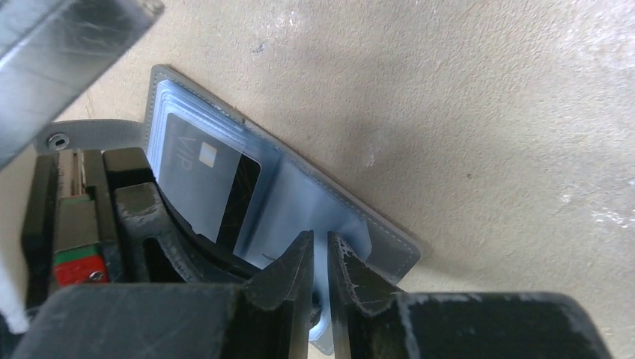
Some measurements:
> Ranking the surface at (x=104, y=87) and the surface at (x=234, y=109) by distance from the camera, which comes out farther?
surface at (x=104, y=87)
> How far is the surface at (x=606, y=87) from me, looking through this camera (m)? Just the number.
0.097
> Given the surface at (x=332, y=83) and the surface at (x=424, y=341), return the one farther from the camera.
surface at (x=332, y=83)
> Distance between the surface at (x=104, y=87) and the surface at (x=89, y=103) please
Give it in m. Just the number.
0.022
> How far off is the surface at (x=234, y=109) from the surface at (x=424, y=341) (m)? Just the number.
0.149
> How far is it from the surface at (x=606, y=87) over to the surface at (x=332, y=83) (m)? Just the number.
0.090
